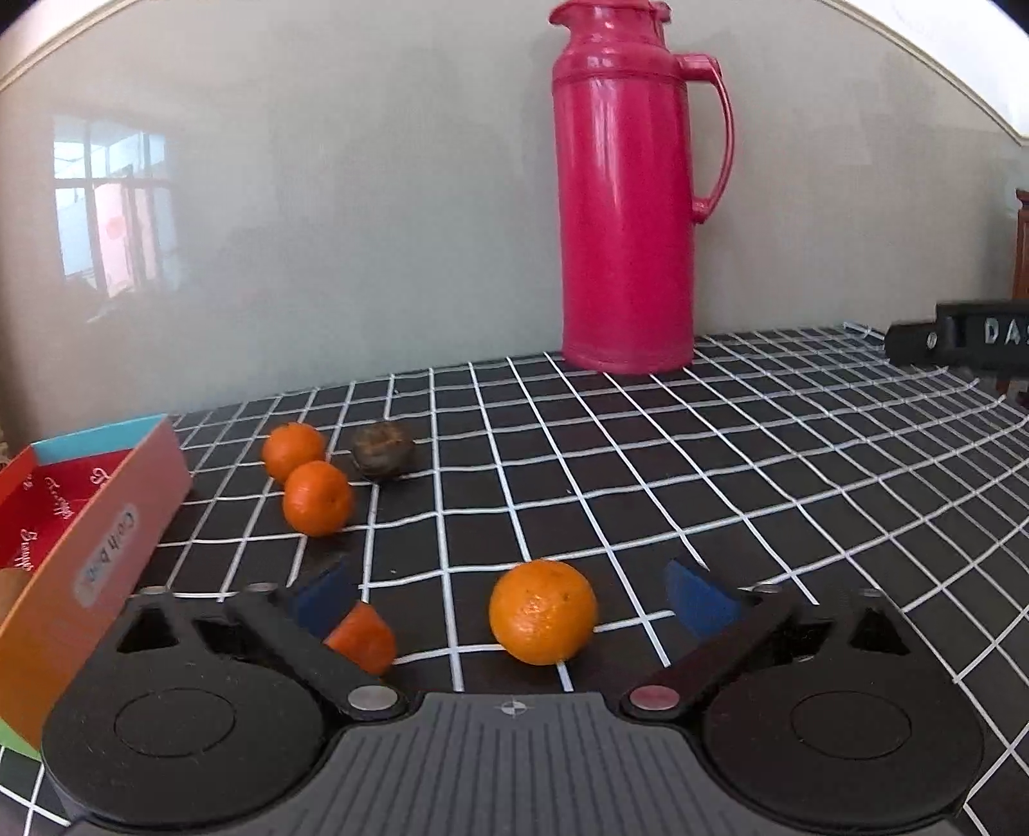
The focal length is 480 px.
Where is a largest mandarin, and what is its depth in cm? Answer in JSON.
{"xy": [543, 611], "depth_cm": 15.6}
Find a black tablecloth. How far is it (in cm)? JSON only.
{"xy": [739, 450], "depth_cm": 30.1}
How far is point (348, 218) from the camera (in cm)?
42.7
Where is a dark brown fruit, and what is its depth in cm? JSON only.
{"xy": [381, 452], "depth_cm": 28.6}
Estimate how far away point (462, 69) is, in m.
0.379
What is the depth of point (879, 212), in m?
0.526
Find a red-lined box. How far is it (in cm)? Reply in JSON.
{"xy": [122, 514], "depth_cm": 19.9}
